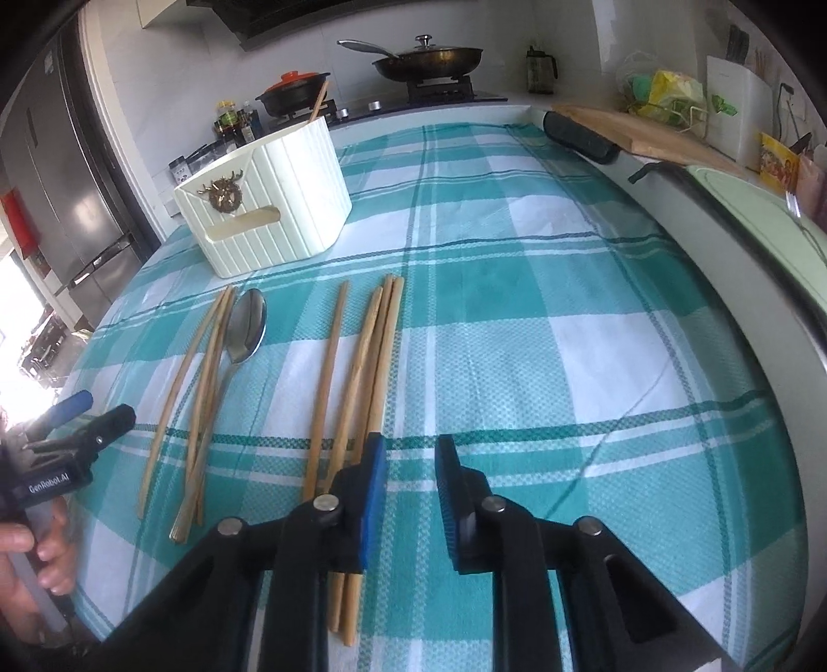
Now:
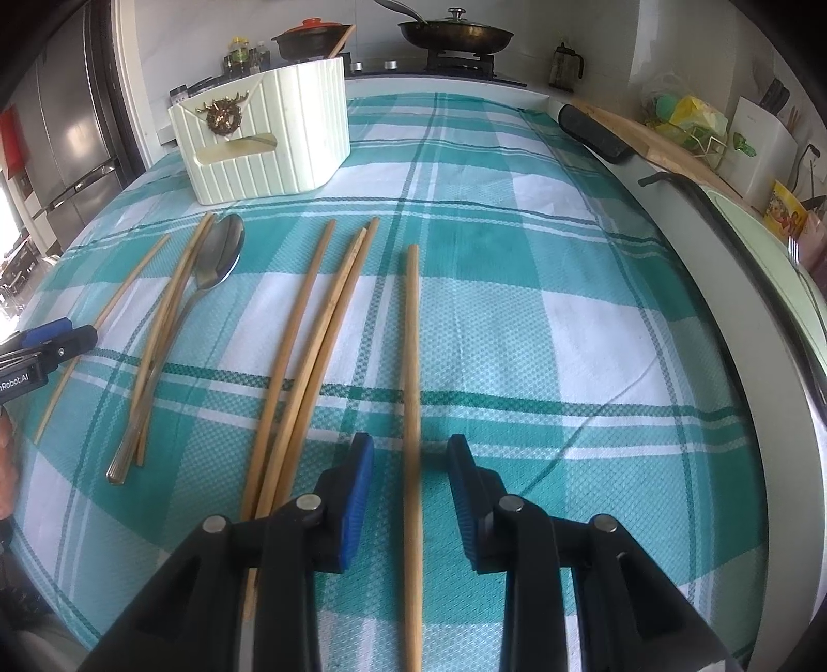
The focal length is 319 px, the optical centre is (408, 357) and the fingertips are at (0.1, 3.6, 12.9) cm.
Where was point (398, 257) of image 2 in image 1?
[410, 309]
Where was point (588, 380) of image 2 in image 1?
[602, 397]
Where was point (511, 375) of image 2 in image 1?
[527, 406]
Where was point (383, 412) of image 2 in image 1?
[414, 458]
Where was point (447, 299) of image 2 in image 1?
[461, 344]
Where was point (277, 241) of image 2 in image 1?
[298, 309]
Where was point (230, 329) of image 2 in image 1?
[267, 398]
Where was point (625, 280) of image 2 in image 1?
[630, 286]
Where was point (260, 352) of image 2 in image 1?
[298, 417]
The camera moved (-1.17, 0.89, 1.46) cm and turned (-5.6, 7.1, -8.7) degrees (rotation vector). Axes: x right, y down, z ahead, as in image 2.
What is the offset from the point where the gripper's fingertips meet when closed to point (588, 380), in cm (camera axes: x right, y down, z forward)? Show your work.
Same point in image 1: (602, 397)
Lens distortion: too large to triangulate
Depth by eye ≈ 14.4 cm
Right of the camera ≈ 9.2 cm
Down from the camera ≈ 1.2 cm
Offset = (right, down, depth) − fingertips = (9.2, 1.2, 14.4) − (0.1, 3.6, 12.9) = (9.1, -2.4, 1.5) cm
Between the fingers? no
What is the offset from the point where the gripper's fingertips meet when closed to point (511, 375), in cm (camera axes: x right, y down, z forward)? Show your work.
Same point in image 1: (527, 406)
Lens distortion: small
Without the rotation = (527, 406) rotated by (5.6, -7.1, 8.7) degrees = (477, 387)
Shift in x = 477 − 511 = -34 px
Pixels from centre = 477 − 408 = 69 px
Depth = (focal length × move right − pixels from centre × move ahead) / shift = (319 × (-1.17) − 69 × 1.46) / (-34) = (-373.23 − 100.74) / (-34) = -473.97 / (-34) = 13.9 cm
Right of the camera ≈ 4.7 cm
Down from the camera ≈ 0.8 cm
Offset = (right, down, depth) − fingertips = (4.7, 0.8, 13.9) − (0.1, 3.6, 12.9) = (4.6, -2.8, 1.0) cm
Between the fingers? no
